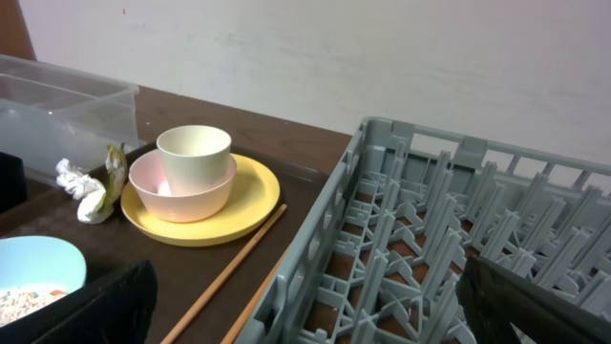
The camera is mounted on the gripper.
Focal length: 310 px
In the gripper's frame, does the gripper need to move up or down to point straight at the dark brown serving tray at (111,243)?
Down.
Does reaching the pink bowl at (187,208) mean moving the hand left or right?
Left.
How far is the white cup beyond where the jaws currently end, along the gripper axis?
26.1 cm.
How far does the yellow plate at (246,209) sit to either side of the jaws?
Left by 7.0 cm.
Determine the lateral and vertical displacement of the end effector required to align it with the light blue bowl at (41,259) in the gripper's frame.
Left by 21.5 cm / down by 9.9 cm.
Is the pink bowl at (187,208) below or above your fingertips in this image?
Above.
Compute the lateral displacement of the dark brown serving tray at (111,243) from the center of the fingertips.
Left by 19.7 cm.
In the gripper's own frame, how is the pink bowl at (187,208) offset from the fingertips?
Left by 12.4 cm / down by 10.2 cm / forward by 21.0 cm.
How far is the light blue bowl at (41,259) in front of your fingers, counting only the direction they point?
12.5 cm.
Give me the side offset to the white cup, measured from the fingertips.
Left by 12.6 cm.
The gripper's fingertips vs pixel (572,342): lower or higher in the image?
Higher.
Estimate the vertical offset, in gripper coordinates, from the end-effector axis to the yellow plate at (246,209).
Down by 12.8 cm.
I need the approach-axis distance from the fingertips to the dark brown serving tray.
18.2 cm.
